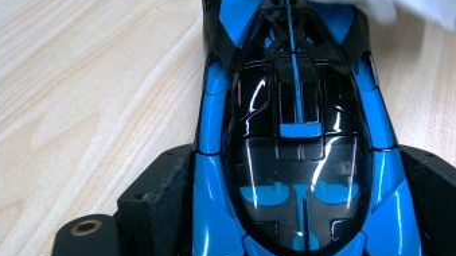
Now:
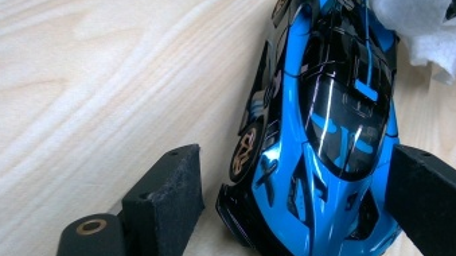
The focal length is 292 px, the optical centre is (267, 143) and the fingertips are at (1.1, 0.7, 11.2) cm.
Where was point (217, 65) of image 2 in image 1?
[184, 127]
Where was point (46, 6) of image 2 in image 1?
[5, 123]
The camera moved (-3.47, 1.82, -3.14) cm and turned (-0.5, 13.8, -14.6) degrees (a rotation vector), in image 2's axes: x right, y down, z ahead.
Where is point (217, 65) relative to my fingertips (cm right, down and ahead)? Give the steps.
Same point in image 1: (184, 127)
Lens distortion: small
Without the rotation = (184, 127) rotated by (0.5, -13.8, 14.6) degrees = (110, 91)
Shift in x = 110 - 217 = -107 px
Pixels from centre = 110 - 267 = -157 px
Depth = (focal length × move right - pixels from centre × move ahead) / shift = (292 × (-3.47) - (-157) × (-3.14)) / (-107) = (-1013.24 - 492.98) / (-107) = -1506.22 / (-107) = 14.1 cm
Right of the camera = (x - centre x) × depth / focal length = (217 - 267) × 14.1 / 292 = -2.4 cm
Down from the camera = (y - centre y) × depth / focal length = (65 - 143) × 14.1 / 292 = -3.8 cm
Offset = (right, down, depth) - fingertips = (-2.4, -3.8, 14.1) - (1.1, 0.7, 11.2) = (-3.5, -4.5, 2.9) cm
Is that point where the fingertips would close? no
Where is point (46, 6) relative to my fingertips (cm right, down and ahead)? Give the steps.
Same point in image 1: (5, 123)
Lens distortion: small
Without the rotation = (5, 123) rotated by (0.5, -13.8, 14.6) degrees = (-140, 17)
Shift in x = -140 - 46 = -186 px
Pixels from centre = -140 - 267 = -407 px
Depth = (focal length × move right - pixels from centre × move ahead) / shift = (292 × (-3.47) - (-407) × (-3.14)) / (-186) = (-1013.24 - 1277.98) / (-186) = -2291.22 / (-186) = 12.3 cm
Right of the camera ≈ -9.4 cm
Down from the camera ≈ -5.9 cm
Offset = (right, down, depth) - fingertips = (-9.4, -5.9, 12.3) - (1.1, 0.7, 11.2) = (-10.5, -6.6, 1.1) cm
Is that point where the fingertips would close? no
